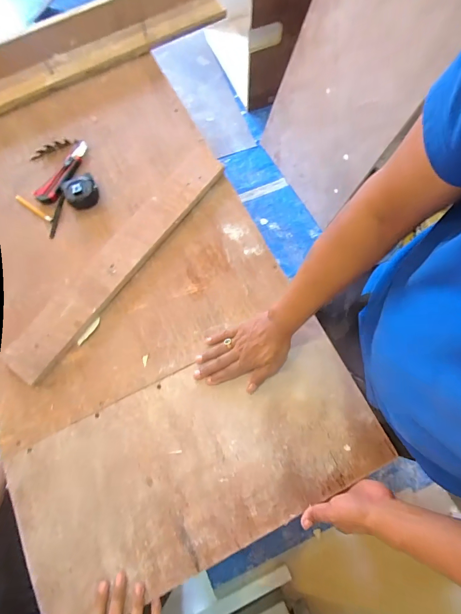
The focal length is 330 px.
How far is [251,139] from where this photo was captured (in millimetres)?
1834

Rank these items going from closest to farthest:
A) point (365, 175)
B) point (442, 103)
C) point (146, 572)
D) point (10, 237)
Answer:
1. point (442, 103)
2. point (146, 572)
3. point (10, 237)
4. point (365, 175)

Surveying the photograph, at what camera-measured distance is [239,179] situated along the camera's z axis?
1.658 meters

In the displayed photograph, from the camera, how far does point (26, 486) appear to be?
54.2 cm

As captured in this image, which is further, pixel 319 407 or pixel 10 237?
pixel 10 237

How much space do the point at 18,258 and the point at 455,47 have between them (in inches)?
47.85

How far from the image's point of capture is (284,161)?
164.3 cm

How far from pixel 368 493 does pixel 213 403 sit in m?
0.275

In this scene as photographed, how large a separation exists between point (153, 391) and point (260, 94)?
170.7 centimetres

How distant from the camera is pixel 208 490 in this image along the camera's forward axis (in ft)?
1.786

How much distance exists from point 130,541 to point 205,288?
1.454 feet

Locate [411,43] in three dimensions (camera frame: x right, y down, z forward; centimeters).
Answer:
(52.5, -76.7, 94.6)

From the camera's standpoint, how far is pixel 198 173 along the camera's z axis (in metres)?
0.719

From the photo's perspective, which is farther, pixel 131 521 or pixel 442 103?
pixel 131 521

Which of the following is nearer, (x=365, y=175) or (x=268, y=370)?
(x=268, y=370)

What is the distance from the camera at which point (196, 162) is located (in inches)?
28.95

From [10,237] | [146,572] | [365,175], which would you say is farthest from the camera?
[365,175]

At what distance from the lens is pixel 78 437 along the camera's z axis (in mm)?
565

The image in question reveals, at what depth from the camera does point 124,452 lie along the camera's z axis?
21.70 inches

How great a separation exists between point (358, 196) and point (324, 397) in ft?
1.183

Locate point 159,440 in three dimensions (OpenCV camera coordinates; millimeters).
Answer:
(-121, 229, 560)

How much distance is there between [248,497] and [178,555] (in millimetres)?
139

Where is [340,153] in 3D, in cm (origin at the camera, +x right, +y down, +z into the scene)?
(44.5, -62.5, 132.2)
